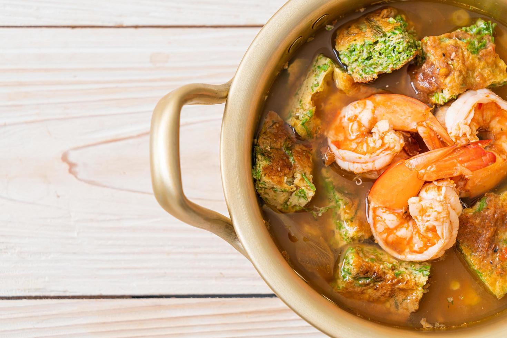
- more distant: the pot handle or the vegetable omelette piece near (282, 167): vegetable omelette piece
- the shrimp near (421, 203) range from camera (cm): 30.6
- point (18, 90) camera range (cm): 37.8
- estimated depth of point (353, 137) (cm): 31.4
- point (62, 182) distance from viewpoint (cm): 37.4
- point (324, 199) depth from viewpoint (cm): 32.7
